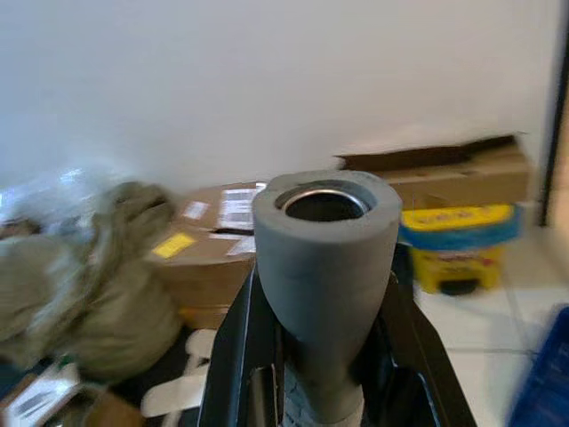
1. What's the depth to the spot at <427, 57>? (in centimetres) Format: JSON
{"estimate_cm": 81}
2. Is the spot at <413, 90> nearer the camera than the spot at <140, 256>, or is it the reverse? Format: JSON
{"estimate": "spot at <413, 90>"}
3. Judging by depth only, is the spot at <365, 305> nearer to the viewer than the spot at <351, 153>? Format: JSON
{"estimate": true}
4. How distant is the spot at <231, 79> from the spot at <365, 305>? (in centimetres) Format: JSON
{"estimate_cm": 92}
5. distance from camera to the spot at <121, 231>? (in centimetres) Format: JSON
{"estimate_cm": 101}
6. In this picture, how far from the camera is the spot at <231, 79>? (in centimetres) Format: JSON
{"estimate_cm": 91}
